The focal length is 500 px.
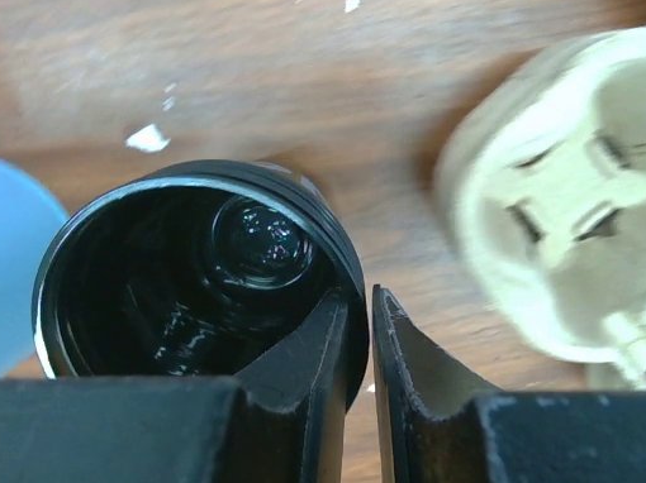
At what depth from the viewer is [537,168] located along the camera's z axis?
19.6cm

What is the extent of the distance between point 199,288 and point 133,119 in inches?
3.91

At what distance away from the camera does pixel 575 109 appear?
0.151 meters

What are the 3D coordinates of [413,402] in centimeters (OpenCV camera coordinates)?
(1.2, 2.1, 6.5)

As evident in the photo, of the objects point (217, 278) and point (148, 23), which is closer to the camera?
point (217, 278)

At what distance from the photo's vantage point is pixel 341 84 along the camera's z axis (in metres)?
0.229

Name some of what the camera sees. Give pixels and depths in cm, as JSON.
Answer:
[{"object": "open all-black cup", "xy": [176, 268], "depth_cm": 18.1}]

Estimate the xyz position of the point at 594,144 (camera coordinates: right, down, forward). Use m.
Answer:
(0.111, -0.040, 0.195)

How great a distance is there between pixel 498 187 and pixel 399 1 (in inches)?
3.73

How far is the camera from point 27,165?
9.76 inches

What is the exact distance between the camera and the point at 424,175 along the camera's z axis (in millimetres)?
239

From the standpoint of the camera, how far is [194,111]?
23.6 centimetres

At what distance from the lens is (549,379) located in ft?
0.876

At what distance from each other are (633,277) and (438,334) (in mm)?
104

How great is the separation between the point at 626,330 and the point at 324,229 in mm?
131

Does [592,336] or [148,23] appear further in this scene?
[148,23]

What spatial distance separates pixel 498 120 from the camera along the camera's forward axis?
16.0cm

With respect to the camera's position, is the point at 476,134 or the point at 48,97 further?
the point at 48,97
